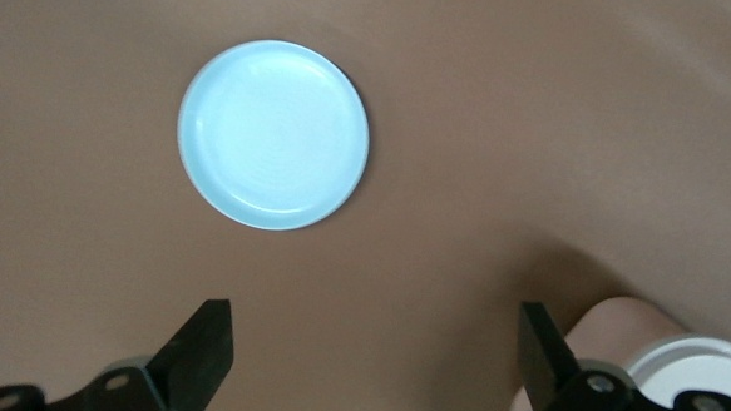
remaining stroke from the gripper tips to the light blue plate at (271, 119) = 326 mm
the light blue plate in-plane TCP correction = 124 mm to the left, then 59 mm up
